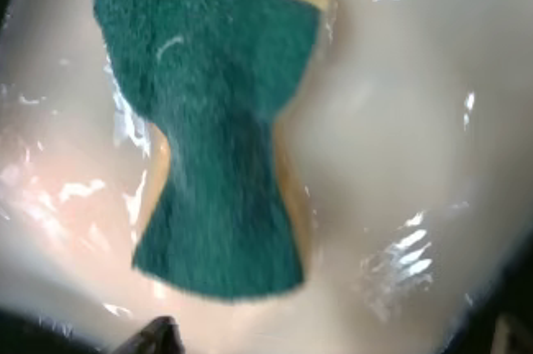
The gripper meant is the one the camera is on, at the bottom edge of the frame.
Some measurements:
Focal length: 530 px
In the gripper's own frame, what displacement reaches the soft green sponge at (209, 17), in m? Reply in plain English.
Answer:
You'd move 0.030 meters to the left, 0.047 meters up and 0.054 meters forward.
